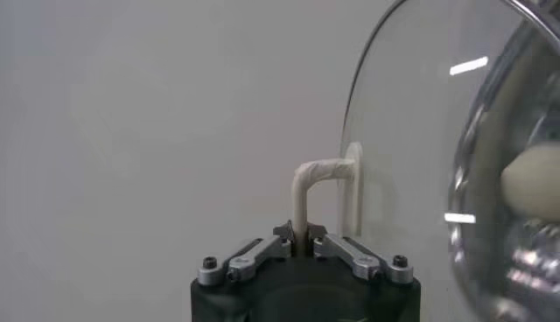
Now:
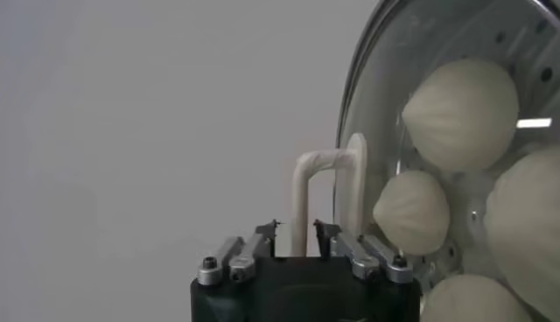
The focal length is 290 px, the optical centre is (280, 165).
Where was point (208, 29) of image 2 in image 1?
[348, 38]
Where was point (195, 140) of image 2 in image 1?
[316, 123]
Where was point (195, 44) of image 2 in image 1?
[334, 48]
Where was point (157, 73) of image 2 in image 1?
[298, 65]
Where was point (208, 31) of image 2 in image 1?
[347, 40]
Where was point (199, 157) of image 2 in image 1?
[316, 138]
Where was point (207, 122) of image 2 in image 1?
[330, 110]
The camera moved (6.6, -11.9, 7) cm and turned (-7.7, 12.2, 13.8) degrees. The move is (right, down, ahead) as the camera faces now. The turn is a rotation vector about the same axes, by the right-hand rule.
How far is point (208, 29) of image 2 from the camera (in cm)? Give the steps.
Same point in image 1: (348, 38)
Lens distortion: small
Without the rotation = (348, 38) rotated by (7.7, -12.2, -13.8) degrees = (250, -15)
Parallax in y = -15 - 29 = -44 px
Pixels from centre = -15 - 165 = -180 px
Depth = (focal length · move down - pixels from centre · move ahead) / parallax = (290 · (-11.9) - (-180) · 7) / (-44) = (-3451 - (-1260)) / (-44) = -2191 / (-44) = 49.8 cm
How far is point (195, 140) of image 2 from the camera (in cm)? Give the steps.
Same point in image 1: (316, 123)
Lens distortion: small
Without the rotation = (316, 123) rotated by (7.7, -12.2, -13.8) degrees = (238, 82)
Parallax in y = 82 - 140 = -58 px
Pixels from centre = 82 - 165 = -83 px
Depth = (focal length · move down - pixels from centre · move ahead) / parallax = (290 · (-11.9) - (-83) · 7) / (-58) = (-3451 - (-581)) / (-58) = -2870 / (-58) = 49.5 cm
